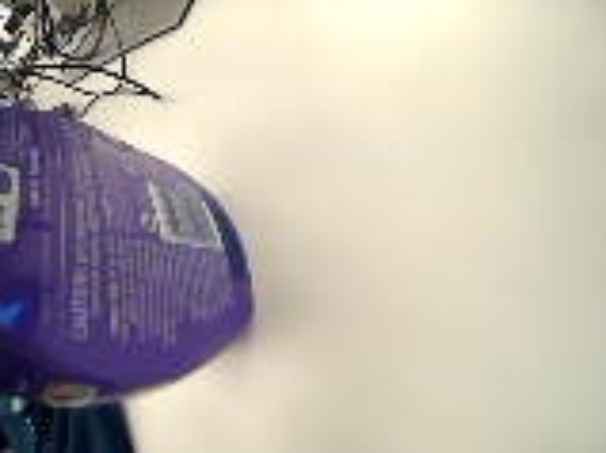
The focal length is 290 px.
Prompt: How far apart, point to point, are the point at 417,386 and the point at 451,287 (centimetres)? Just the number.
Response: 4.1

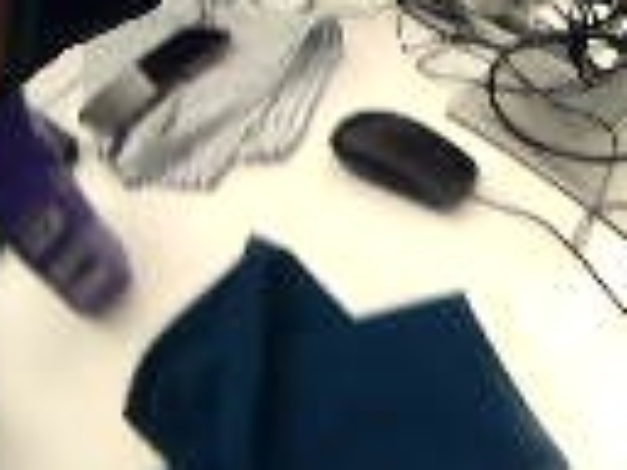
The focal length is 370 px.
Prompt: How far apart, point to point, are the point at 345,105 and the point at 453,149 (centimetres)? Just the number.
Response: 10.9

